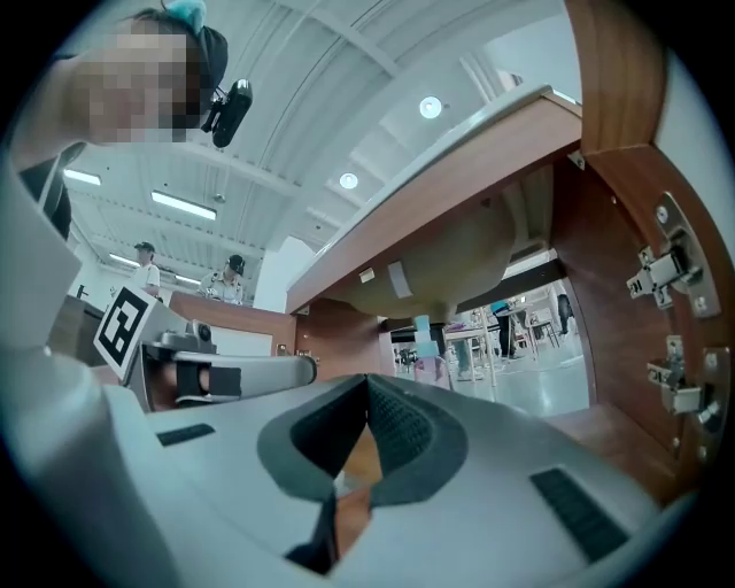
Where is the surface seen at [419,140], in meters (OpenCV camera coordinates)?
(1.511, -4.239, 3.870)

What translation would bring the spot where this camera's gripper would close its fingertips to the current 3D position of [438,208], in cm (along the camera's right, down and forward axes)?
(7.3, -12.9, 3.7)

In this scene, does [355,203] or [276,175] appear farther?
[355,203]

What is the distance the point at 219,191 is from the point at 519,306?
4.615m

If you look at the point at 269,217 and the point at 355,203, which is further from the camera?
the point at 355,203

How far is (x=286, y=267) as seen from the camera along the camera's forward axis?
3.645 m

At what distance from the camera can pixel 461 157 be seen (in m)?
0.131

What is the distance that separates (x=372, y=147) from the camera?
4.130 metres

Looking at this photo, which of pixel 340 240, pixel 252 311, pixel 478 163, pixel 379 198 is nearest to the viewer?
pixel 478 163

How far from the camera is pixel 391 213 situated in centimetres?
19.2

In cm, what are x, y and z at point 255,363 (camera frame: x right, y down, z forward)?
(-8.0, 5.3, 10.8)

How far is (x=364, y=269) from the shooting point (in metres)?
0.222

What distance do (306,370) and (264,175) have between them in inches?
103.97

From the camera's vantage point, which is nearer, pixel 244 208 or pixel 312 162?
pixel 312 162

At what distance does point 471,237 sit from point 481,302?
26.8 cm

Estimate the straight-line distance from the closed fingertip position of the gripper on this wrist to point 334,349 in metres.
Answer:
0.380

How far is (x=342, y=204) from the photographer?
6168 millimetres

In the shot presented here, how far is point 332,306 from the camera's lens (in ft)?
1.664

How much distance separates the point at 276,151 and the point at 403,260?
2452 mm

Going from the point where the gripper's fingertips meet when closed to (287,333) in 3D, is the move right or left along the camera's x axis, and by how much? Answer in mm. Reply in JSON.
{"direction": "left", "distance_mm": 171}

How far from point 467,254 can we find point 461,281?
5.2cm

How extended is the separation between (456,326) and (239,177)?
3.136 metres

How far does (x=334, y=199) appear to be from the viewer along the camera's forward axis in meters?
5.902

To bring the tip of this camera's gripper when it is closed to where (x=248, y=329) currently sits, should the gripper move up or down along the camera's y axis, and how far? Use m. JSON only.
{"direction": "down", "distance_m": 0.027}

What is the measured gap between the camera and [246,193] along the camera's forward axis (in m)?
2.111

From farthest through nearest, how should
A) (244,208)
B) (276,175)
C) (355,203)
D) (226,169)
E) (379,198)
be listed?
(355,203) > (244,208) > (276,175) > (226,169) > (379,198)

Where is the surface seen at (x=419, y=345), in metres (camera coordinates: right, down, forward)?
(0.067, 0.068, 0.205)
